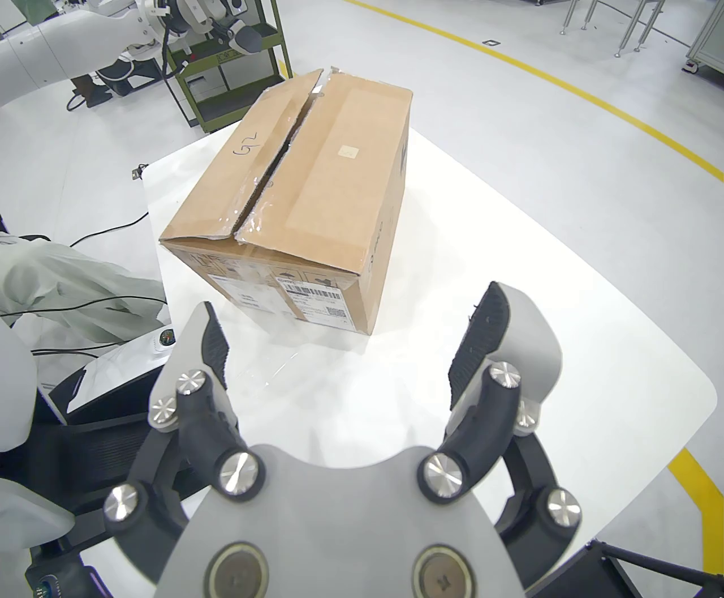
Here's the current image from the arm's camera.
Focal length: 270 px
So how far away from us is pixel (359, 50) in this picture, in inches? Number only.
87.3

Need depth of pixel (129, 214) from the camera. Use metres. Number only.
1.464

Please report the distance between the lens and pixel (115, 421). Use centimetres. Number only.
59.8

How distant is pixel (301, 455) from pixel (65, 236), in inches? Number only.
77.7

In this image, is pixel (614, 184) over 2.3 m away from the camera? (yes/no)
No

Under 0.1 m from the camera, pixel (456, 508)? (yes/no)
Yes

